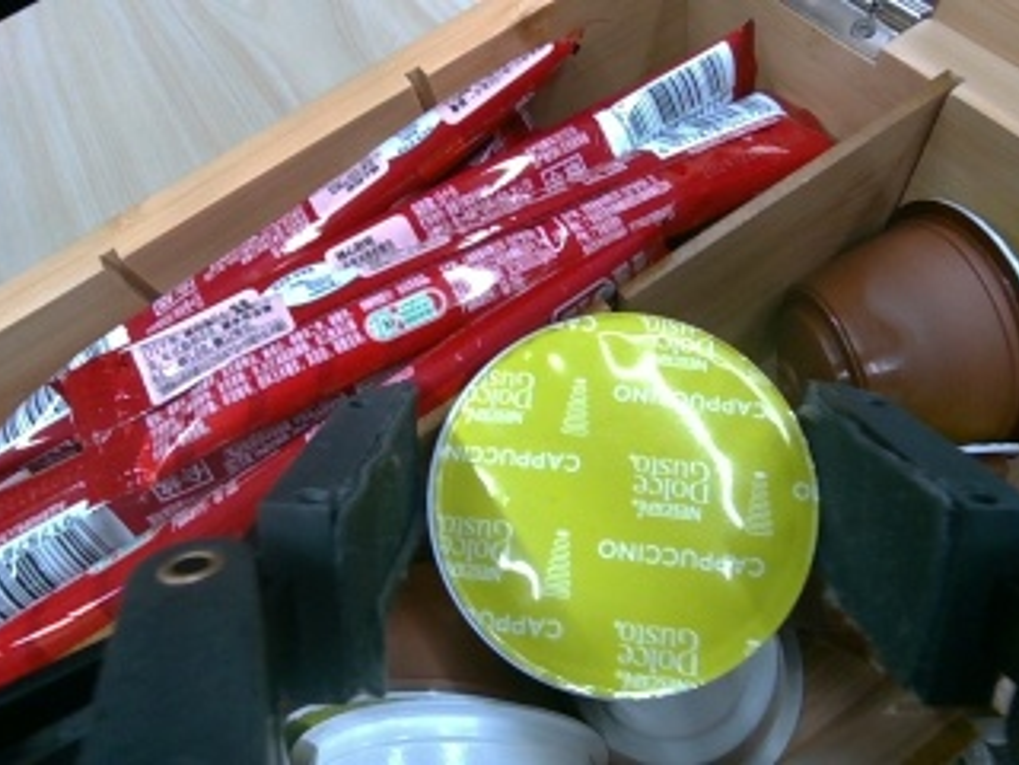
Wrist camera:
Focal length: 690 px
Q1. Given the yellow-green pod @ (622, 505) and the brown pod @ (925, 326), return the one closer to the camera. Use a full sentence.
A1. The nearer to the camera, of the yellow-green pod @ (622, 505) and the brown pod @ (925, 326), is the yellow-green pod.

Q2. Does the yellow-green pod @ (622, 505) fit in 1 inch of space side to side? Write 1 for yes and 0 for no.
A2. 0

